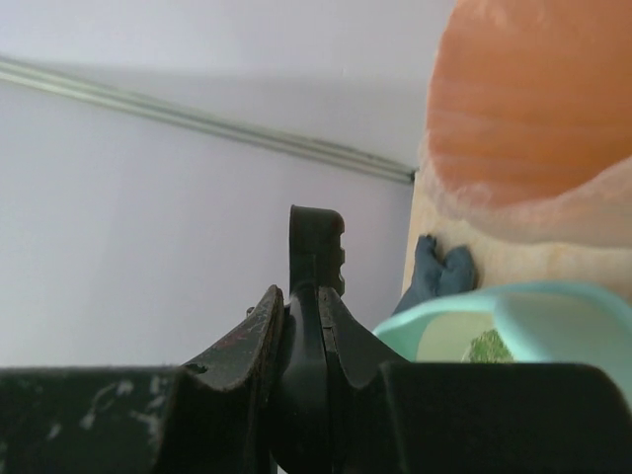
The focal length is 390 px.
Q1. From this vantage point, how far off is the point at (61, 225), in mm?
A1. About 694 millimeters.

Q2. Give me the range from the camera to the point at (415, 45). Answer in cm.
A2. The point at (415, 45) sits about 50.8 centimeters away.

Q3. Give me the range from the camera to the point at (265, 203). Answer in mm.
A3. I'd estimate 808 millimeters.

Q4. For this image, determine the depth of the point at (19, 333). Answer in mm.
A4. Somewhere near 655 millimeters.

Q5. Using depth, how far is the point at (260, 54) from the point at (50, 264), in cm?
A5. roughly 51.4 centimeters

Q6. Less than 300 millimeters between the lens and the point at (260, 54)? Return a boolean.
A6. false

